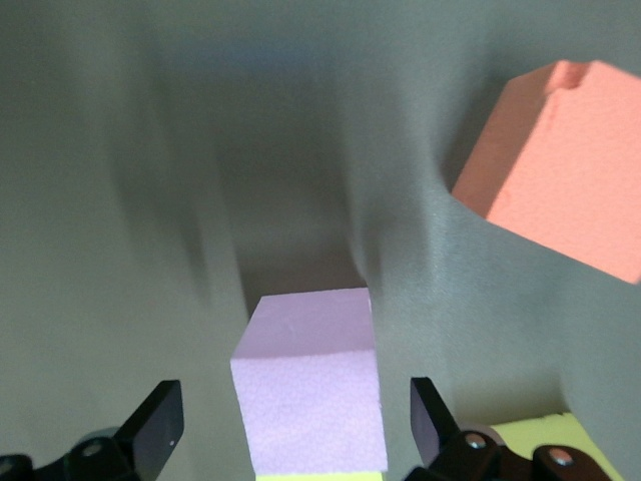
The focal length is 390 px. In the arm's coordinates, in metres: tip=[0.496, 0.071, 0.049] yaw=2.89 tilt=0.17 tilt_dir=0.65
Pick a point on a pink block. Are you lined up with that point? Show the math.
Pink block: at (311, 391)
Going straight down, the gripper lands at: (297, 383)
Gap right in the picture: about 0.008 m
Gap up in the picture: about 0.005 m (measured parallel to the ground, though from here the point appears below the landing spot)
Picture right, in the arm's axes = (cos(yaw), sin(yaw)) = (cos(2.89), sin(2.89)) = (-0.969, 0.249)
Picture up, in the arm's axes = (-sin(yaw), cos(yaw)) = (-0.249, -0.969)
Move = gap right * picture right + gap up * picture up = 0.008 * (-0.969, 0.249) + 0.005 * (-0.249, -0.969) = (-0.009, -0.003) m
Target = tip + move = (0.496, 0.071) + (-0.009, -0.003) = (0.487, 0.068) m
Distance to move = sqrt((-0.009)^2 + (-0.003)^2) = 0.009 m
Lined up (within 0.02 m)? 0.009 < 0.02, so yes
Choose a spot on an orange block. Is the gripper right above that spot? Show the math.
Orange block: at (560, 185)
Going straight down, the gripper lands at: (297, 383)
Gap right in the picture: about 0.093 m
Gap up in the picture: about 0.085 m
Picture right, in the arm's axes = (cos(yaw), sin(yaw)) = (cos(2.89), sin(2.89)) = (-0.969, 0.249)
Picture up, in the arm's axes = (-sin(yaw), cos(yaw)) = (-0.249, -0.969)
Move = gap right * picture right + gap up * picture up = 0.093 * (-0.969, 0.249) + 0.085 * (-0.249, -0.969) = (-0.111, -0.059) m
Target = tip + move = (0.496, 0.071) + (-0.111, -0.059) = (0.385, 0.012) m
Distance to move = sqrt((-0.111)^2 + (-0.059)^2) = 0.126 m
Lined up (within 0.02 m)? 0.126 >= 0.02, so no
